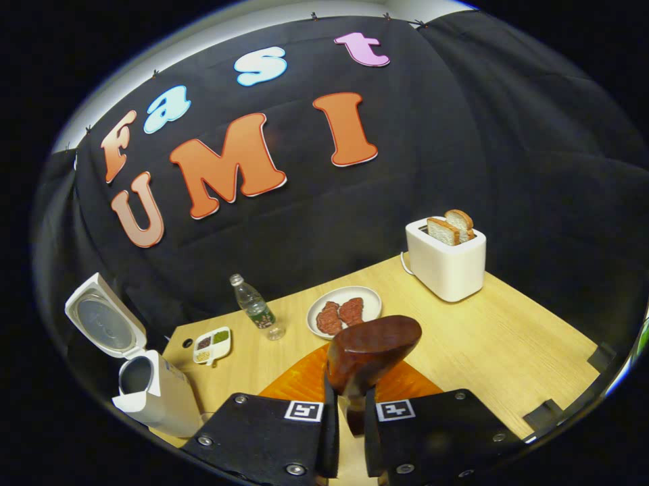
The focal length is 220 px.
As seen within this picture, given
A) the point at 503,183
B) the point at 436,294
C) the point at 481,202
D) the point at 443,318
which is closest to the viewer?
the point at 443,318

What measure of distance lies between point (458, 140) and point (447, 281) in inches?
25.72

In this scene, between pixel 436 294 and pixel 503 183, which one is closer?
pixel 436 294

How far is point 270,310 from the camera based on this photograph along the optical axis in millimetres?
521

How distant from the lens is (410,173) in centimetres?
67.8

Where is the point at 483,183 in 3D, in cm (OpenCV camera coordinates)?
(66.6, -29.5, 71.0)

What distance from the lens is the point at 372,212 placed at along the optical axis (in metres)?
0.717

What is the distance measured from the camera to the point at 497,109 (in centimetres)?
43.9

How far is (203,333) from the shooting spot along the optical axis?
0.641 metres

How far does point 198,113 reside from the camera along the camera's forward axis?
51.8cm

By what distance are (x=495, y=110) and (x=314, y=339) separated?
3.504ft

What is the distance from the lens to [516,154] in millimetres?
486

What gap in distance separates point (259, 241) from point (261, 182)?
0.733ft

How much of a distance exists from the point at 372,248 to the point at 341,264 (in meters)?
0.128

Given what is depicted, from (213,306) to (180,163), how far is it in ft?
2.114

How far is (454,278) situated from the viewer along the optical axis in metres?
0.390

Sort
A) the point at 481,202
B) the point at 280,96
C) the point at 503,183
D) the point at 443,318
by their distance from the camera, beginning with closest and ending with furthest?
the point at 443,318 → the point at 280,96 → the point at 503,183 → the point at 481,202

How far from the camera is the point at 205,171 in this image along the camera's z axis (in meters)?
0.603

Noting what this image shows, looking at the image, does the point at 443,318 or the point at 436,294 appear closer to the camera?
the point at 443,318

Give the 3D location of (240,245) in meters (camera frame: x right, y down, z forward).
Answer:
(-0.292, 0.008, 0.711)

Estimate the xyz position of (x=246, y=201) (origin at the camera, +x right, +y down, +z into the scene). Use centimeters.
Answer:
(-25.5, -15.2, 65.9)

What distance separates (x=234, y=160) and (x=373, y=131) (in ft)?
1.509

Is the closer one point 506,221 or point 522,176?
point 522,176
